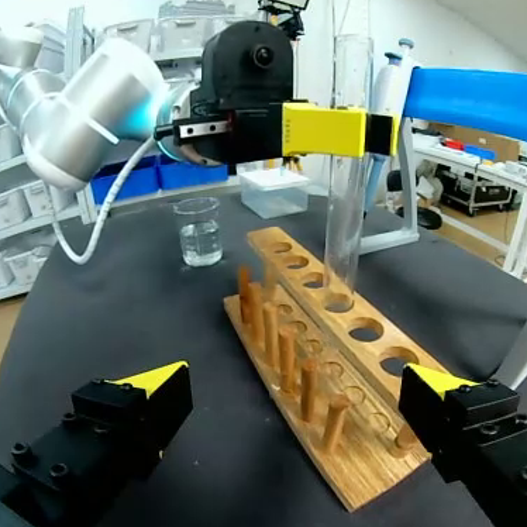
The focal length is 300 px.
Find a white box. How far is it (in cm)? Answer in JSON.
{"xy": [274, 188], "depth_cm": 53.3}
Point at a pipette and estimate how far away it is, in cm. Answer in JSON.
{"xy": [391, 82], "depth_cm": 27.7}
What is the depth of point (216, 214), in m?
0.391
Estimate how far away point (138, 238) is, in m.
0.489
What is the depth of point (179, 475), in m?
0.153
